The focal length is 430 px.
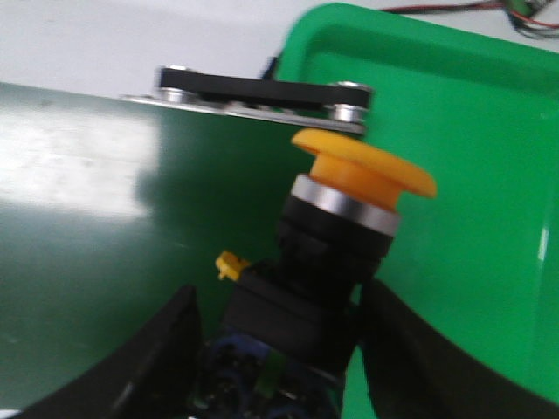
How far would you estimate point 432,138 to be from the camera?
0.322m

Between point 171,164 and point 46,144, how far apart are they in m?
0.056

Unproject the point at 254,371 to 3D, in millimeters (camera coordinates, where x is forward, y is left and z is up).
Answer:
(95, 5, -38)

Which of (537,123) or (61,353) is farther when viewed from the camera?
(537,123)

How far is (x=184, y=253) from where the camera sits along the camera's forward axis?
0.706 ft

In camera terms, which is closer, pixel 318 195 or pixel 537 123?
pixel 318 195

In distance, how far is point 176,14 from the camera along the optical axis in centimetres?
27.4

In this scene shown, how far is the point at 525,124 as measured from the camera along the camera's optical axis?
340mm

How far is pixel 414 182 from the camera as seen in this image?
0.334ft

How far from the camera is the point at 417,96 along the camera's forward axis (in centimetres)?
31.7

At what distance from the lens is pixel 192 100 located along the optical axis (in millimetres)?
233

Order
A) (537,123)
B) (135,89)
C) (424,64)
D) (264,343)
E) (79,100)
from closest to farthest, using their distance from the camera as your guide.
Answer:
(264,343), (79,100), (135,89), (424,64), (537,123)

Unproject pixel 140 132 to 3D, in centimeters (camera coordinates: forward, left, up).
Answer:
(20.8, 6.6, 3.2)

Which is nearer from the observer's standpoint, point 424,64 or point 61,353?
point 61,353

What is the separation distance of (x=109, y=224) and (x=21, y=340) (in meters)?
0.065

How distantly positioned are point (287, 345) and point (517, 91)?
12.69 inches

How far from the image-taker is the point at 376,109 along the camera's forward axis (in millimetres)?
311

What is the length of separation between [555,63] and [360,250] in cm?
29.7

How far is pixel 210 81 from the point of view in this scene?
0.232 metres

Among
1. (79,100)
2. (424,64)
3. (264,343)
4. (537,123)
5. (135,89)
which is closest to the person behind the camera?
(264,343)

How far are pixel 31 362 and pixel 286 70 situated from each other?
201 millimetres

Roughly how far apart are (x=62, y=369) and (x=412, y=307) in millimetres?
230

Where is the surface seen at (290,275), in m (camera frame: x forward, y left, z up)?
(0.103, -0.003, -0.018)
